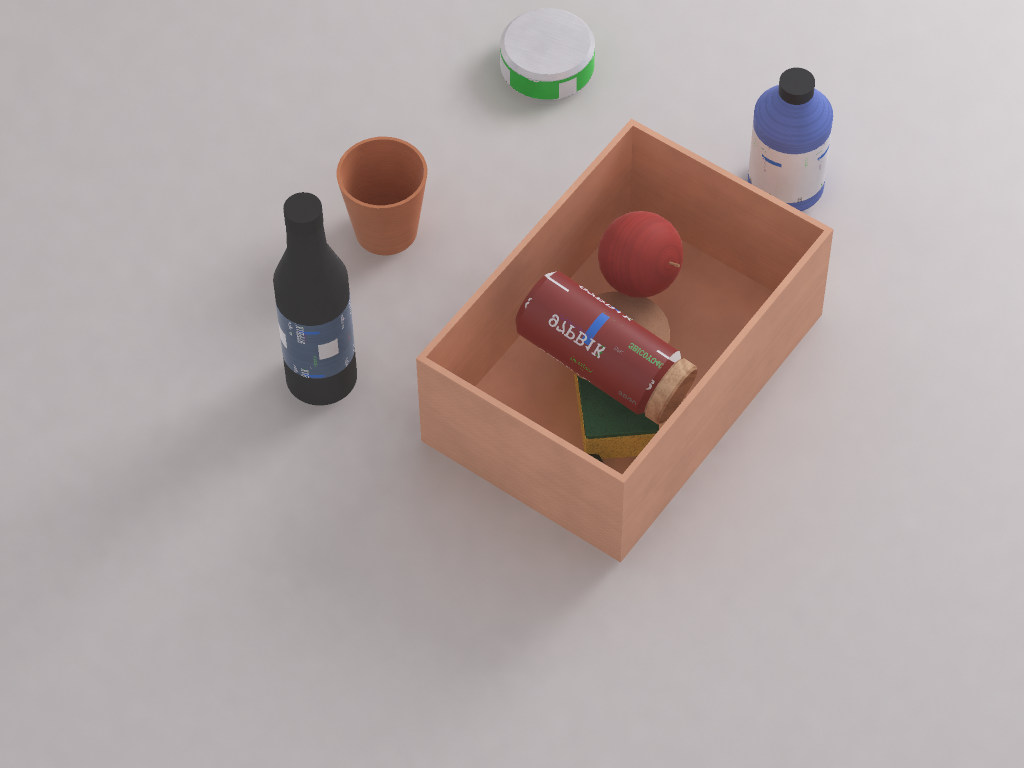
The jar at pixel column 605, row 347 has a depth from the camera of 2.32m.
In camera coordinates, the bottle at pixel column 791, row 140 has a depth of 2.46m.
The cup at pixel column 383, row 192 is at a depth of 2.53m.
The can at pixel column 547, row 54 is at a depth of 2.60m.
